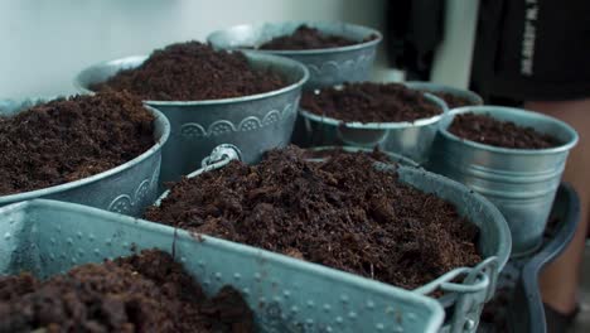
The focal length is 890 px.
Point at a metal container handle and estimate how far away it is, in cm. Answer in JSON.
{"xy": [211, 163], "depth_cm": 85.5}
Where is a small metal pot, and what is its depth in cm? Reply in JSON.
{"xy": [221, 115], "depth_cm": 88.1}
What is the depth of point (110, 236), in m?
0.686
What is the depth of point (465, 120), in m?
1.122
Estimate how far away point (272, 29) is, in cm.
127.4
